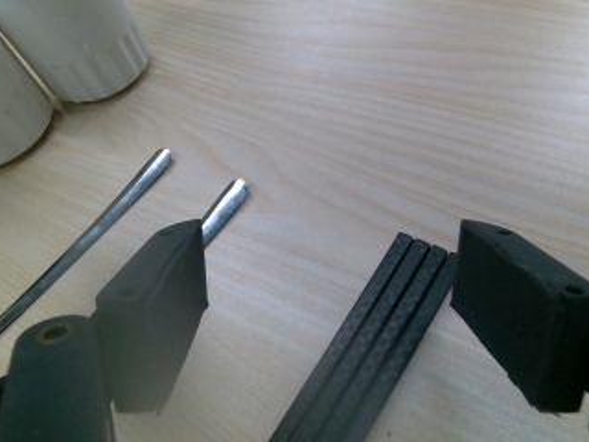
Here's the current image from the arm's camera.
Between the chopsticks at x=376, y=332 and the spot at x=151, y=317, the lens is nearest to the spot at x=151, y=317.
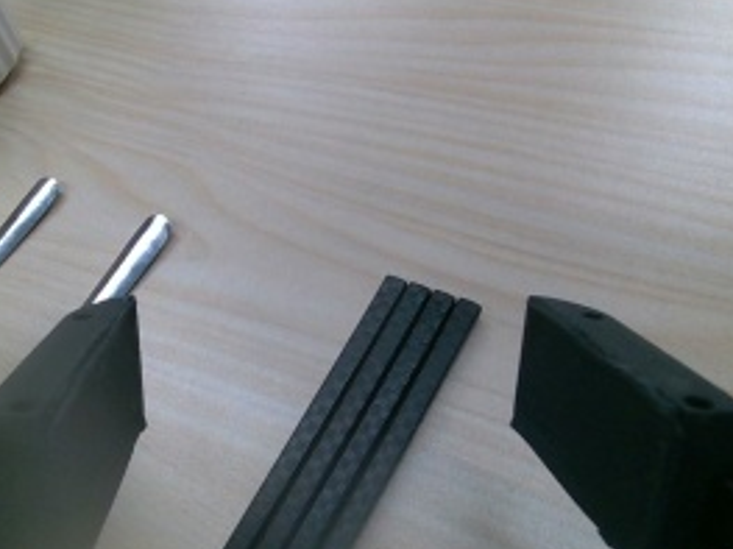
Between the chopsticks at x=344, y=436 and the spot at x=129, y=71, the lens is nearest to the chopsticks at x=344, y=436.
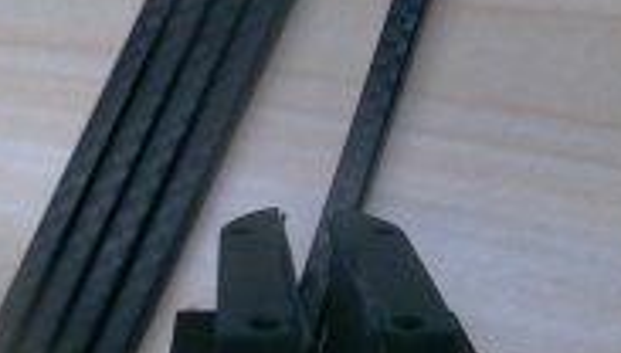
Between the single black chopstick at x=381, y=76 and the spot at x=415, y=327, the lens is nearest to the spot at x=415, y=327.
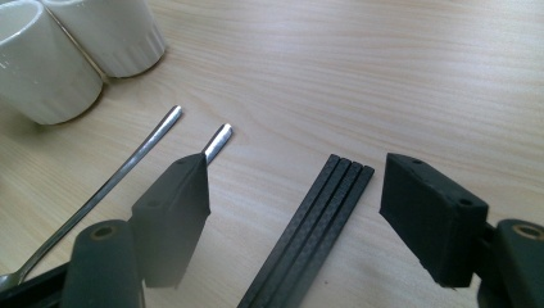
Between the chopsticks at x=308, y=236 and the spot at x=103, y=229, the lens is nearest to the spot at x=103, y=229.
